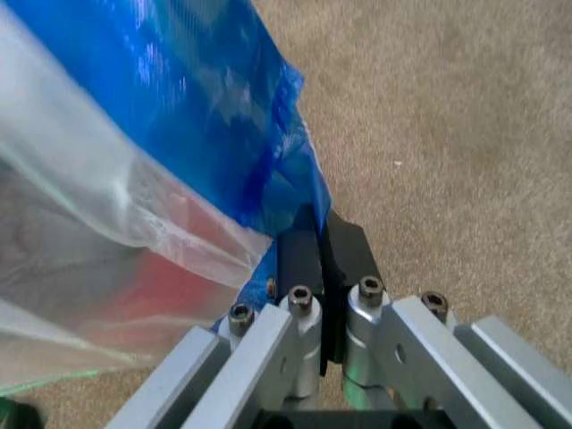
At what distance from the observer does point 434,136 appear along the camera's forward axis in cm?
35.0

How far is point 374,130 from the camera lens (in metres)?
0.36

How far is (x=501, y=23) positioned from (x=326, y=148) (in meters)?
0.27

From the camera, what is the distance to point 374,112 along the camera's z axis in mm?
370

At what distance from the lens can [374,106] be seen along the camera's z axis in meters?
0.37

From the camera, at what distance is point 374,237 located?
0.33 meters

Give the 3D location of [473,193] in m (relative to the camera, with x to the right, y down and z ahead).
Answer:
(0.217, -0.021, 0.325)

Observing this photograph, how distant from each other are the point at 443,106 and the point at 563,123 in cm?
12.9

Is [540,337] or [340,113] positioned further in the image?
[340,113]

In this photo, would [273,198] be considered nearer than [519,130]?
Yes

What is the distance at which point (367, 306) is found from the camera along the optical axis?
0.09 m

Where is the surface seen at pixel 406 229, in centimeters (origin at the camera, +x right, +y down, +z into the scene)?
(14.1, 1.0, 32.6)

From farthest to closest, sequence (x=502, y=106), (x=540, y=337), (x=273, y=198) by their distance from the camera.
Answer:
(x=502, y=106) > (x=540, y=337) > (x=273, y=198)

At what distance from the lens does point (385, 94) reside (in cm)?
37.4

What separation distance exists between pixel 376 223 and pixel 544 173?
0.623ft

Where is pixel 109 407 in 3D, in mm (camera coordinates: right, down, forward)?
(-196, 162, 327)

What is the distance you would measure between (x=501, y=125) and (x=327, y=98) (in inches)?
8.27

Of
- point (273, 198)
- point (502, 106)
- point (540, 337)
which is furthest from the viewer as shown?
point (502, 106)

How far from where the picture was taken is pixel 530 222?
0.31m

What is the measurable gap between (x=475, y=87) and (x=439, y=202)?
13.0 cm

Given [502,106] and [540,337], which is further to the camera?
[502,106]

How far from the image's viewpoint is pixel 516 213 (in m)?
0.31

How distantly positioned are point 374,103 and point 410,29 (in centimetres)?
10.4
